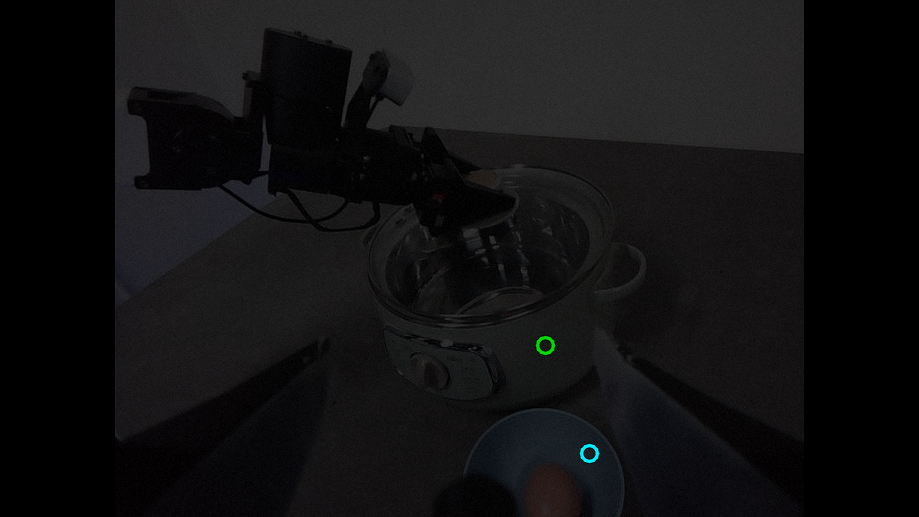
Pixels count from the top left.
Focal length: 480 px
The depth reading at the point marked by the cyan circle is 15.5 inches.
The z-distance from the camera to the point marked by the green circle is 16.1 inches.
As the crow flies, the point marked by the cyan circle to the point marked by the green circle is 3.6 inches.
